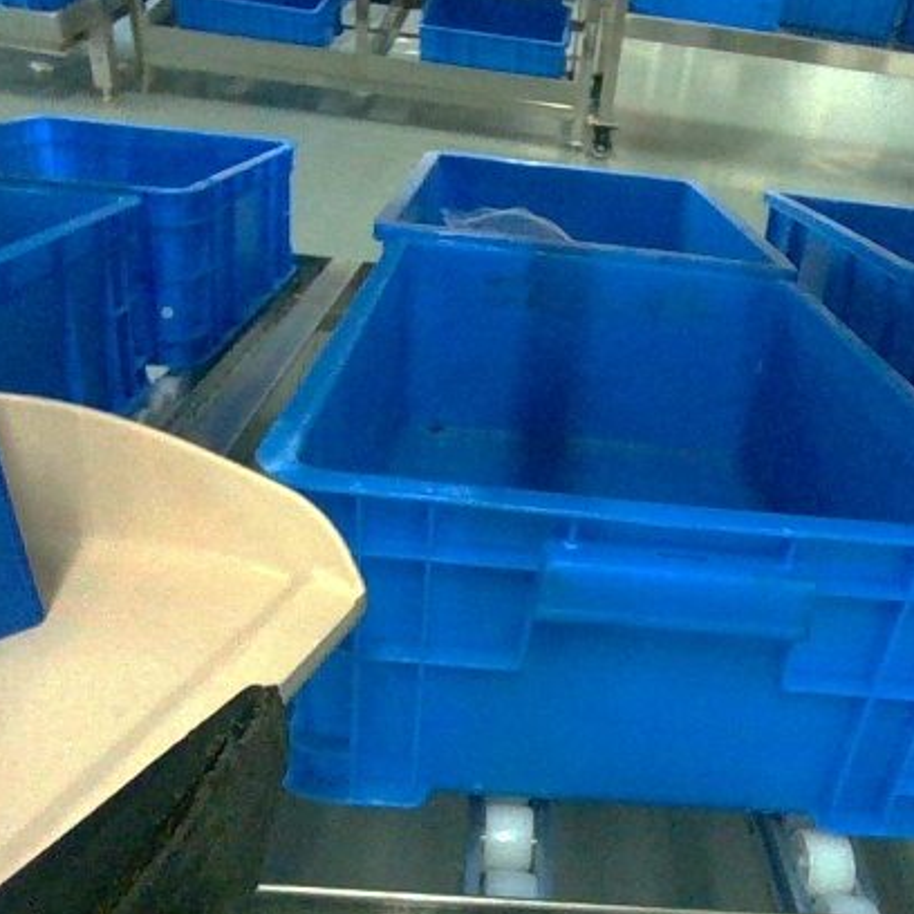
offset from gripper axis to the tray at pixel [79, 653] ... 15.6 cm left / 11.9 cm down
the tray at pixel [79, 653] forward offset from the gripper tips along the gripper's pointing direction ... 13.1 cm
